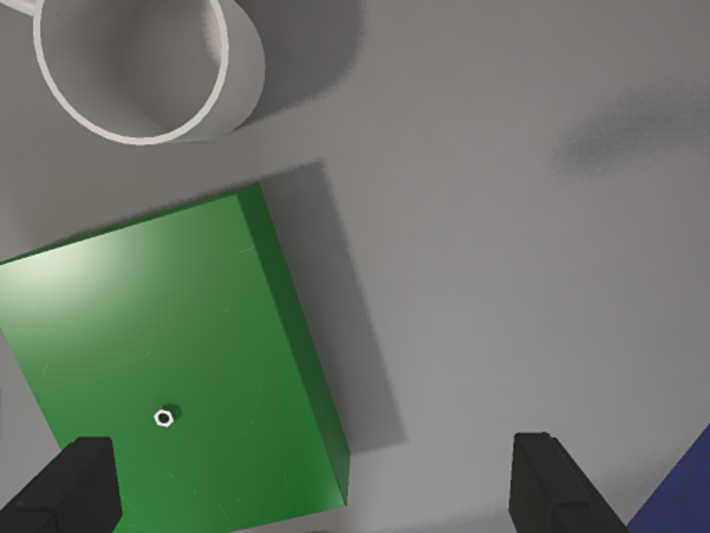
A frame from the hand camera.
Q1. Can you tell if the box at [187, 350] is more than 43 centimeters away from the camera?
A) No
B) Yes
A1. A

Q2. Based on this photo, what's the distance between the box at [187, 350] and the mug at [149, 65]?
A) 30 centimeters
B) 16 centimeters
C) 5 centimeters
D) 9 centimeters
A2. B

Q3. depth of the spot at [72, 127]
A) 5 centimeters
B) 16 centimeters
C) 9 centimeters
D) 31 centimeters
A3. D

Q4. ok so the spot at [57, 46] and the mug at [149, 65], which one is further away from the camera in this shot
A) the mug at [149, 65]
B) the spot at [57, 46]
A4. A

